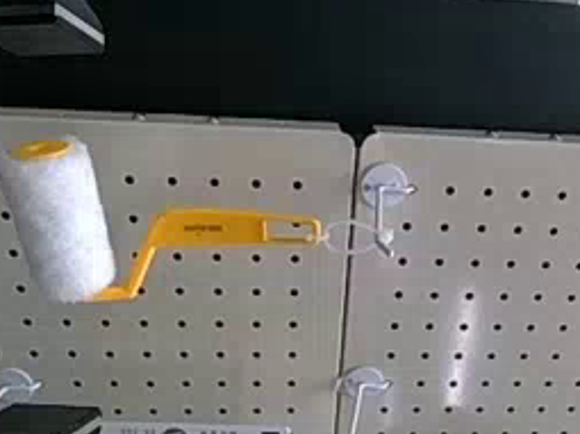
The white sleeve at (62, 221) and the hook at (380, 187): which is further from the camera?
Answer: the hook
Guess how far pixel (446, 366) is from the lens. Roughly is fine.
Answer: 41 centimetres
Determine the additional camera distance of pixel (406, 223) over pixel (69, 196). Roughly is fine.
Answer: 11 centimetres
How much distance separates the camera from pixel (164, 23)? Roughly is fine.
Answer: 35 centimetres
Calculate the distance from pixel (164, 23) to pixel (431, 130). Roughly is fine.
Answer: 20 centimetres
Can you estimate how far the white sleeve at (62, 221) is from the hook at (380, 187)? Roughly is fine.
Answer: 20 centimetres
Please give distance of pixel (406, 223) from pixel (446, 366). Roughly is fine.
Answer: 14 centimetres
